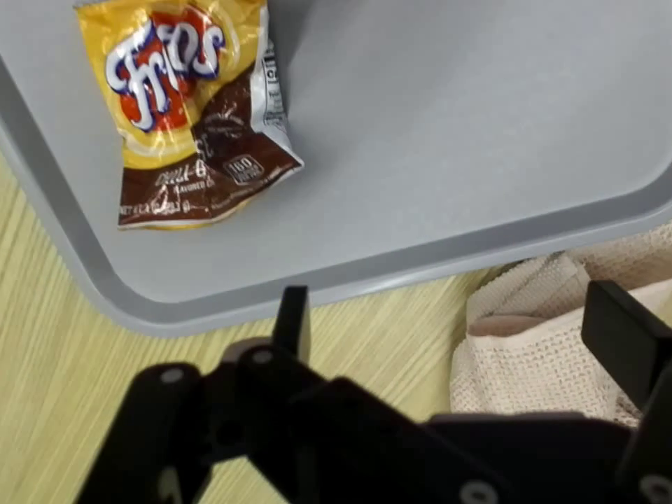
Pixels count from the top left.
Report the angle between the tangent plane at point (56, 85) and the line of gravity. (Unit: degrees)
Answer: 90
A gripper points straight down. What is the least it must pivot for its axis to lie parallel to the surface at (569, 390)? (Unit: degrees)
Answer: 84
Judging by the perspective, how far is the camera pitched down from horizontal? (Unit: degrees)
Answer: 64
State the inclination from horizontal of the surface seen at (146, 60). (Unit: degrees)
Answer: 12
